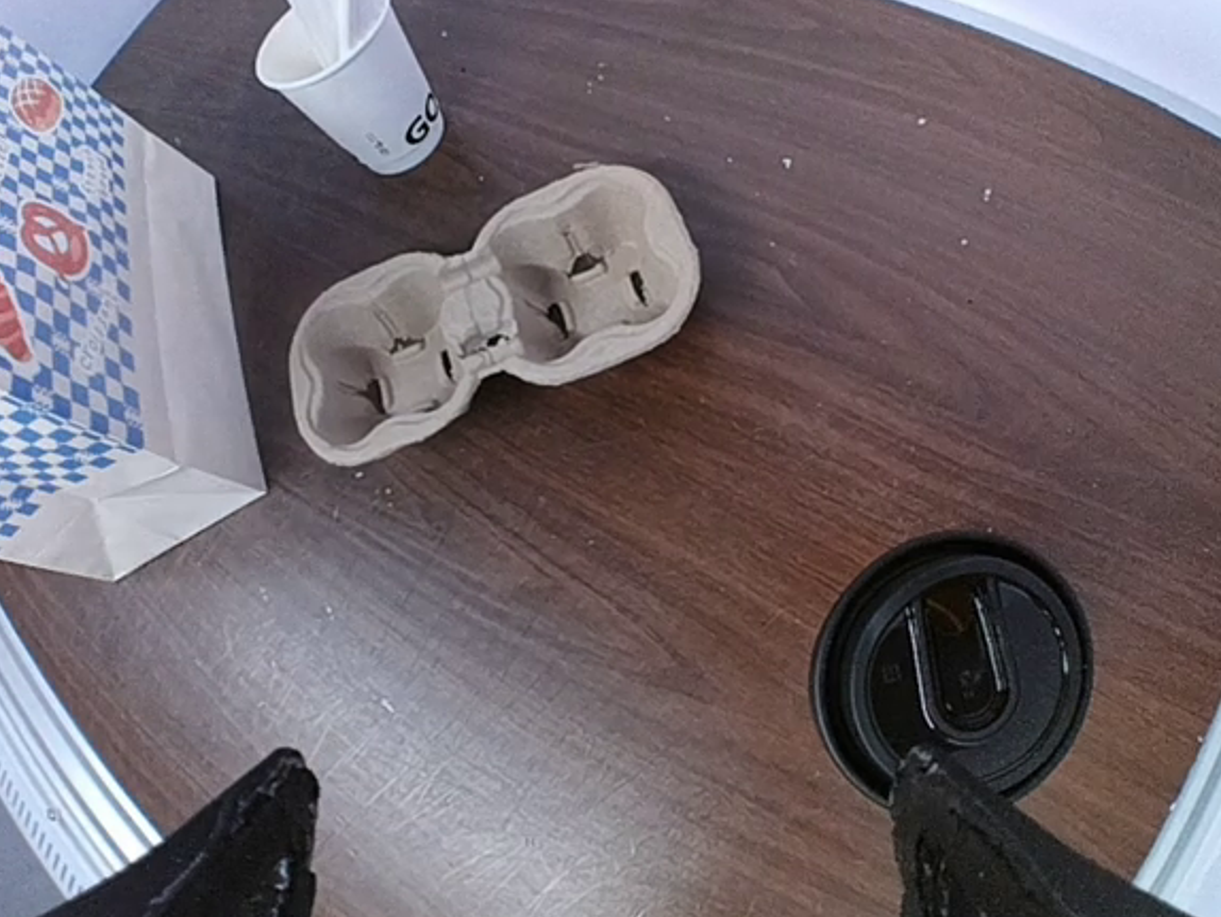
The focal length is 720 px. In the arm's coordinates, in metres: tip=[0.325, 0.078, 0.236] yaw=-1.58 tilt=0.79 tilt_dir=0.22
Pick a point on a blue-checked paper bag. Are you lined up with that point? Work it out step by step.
Blue-checked paper bag: at (79, 430)
Spot straight below the gripper: (723, 708)
Offset right in the picture ≈ -0.256 m
Offset up in the picture ≈ 0.109 m
Picture right, in the arm's axes = (cos(yaw), sin(yaw)) = (cos(-1.58), sin(-1.58)) = (-0.009, -1.000)
Picture up, in the arm's axes = (-sin(yaw), cos(yaw)) = (1.000, -0.009)
Move = offset right * picture right + offset up * picture up = -0.256 * (-0.009, -1.000) + 0.109 * (1.000, -0.009) = (0.111, 0.255) m
New position = tip + move = (0.325, 0.078) + (0.111, 0.255) = (0.436, 0.333) m
Length of the move = sqrt(0.111^2 + 0.255^2) = 0.278 m
Lined up (within 0.02 m)? 0.278 >= 0.02, so no
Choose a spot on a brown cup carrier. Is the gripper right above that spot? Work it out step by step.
Brown cup carrier: at (579, 277)
Spot straight below the gripper: (723, 708)
Offset right in the picture ≈ -0.060 m
Offset up in the picture ≈ 0.218 m
Picture right, in the arm's axes = (cos(yaw), sin(yaw)) = (cos(-1.58), sin(-1.58)) = (-0.009, -1.000)
Picture up, in the arm's axes = (-sin(yaw), cos(yaw)) = (1.000, -0.009)
Move = offset right * picture right + offset up * picture up = -0.060 * (-0.009, -1.000) + 0.218 * (1.000, -0.009) = (0.219, 0.058) m
New position = tip + move = (0.325, 0.078) + (0.219, 0.058) = (0.544, 0.136) m
Length of the move = sqrt(0.219^2 + 0.058^2) = 0.227 m
Lined up (within 0.02 m)? 0.227 >= 0.02, so no
